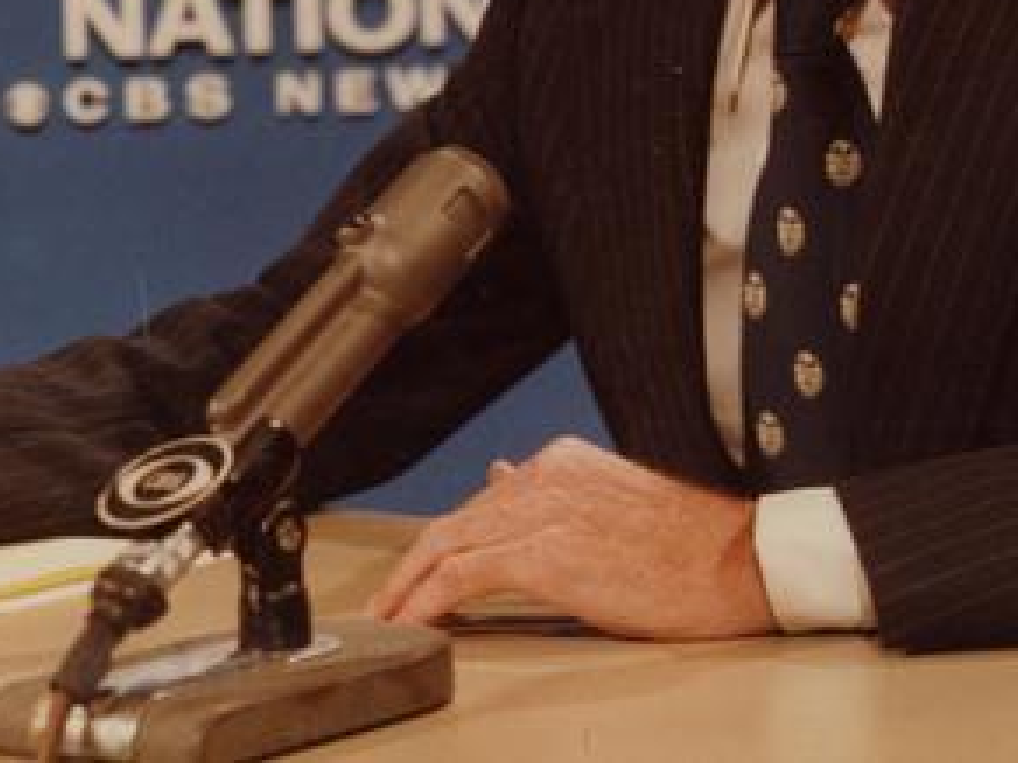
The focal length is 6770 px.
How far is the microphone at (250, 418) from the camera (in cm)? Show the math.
Opposite edges: (418, 154), (418, 717)
True span across the line of sight ~ 16.7 cm
Apparent span = 717 - 154 = 563 px
Depth = focal length * true span / apparent span = 6770 * 16.7 / 563 = 200.8 cm
